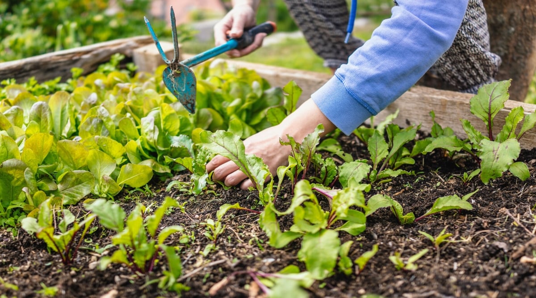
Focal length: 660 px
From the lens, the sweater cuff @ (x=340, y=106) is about 111 centimetres away.
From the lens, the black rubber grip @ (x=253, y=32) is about 142 centimetres away.
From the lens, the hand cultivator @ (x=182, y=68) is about 123 centimetres away.
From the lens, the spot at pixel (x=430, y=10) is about 105 centimetres away.
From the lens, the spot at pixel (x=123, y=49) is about 167 centimetres away.
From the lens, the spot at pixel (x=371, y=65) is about 107 centimetres away.
